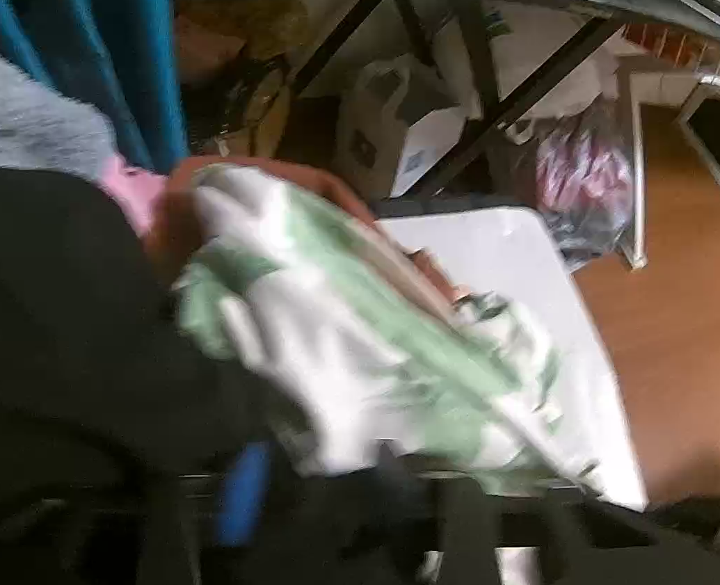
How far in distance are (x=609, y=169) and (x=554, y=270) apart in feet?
2.217

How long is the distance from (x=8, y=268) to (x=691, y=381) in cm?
143.5

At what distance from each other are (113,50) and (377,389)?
34.1 cm

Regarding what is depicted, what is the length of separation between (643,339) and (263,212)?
47.99 inches

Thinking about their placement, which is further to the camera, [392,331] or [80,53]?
[80,53]

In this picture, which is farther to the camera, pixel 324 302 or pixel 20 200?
pixel 324 302

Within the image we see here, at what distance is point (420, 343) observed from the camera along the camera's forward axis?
8.63 inches

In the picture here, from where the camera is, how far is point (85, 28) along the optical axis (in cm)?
28.6

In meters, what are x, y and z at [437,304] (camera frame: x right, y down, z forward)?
(0.039, 0.006, 0.261)

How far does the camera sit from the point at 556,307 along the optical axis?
50.6cm

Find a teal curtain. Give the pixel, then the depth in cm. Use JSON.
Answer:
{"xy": [69, 8], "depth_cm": 26.3}

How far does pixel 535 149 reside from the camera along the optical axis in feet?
3.351

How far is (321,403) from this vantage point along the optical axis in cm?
18.5

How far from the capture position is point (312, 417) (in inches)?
7.18

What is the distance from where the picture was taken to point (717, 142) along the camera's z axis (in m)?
1.665

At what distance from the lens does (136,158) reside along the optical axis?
44.0 centimetres

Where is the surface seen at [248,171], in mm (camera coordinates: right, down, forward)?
(-60, -67, 276)

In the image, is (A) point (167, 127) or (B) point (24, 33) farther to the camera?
(A) point (167, 127)
